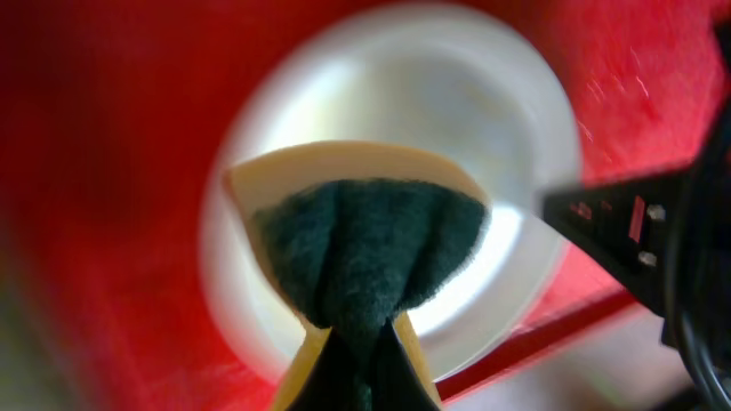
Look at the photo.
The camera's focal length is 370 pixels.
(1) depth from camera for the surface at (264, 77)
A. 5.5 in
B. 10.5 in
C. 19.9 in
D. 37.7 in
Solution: A
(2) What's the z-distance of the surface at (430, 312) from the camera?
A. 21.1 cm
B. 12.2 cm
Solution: A
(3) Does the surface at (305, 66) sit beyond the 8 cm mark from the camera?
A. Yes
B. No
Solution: A
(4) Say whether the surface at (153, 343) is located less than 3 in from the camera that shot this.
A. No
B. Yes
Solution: A
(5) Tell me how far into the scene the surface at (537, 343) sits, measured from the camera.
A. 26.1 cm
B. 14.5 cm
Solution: A
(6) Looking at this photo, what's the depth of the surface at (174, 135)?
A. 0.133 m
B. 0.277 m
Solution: A
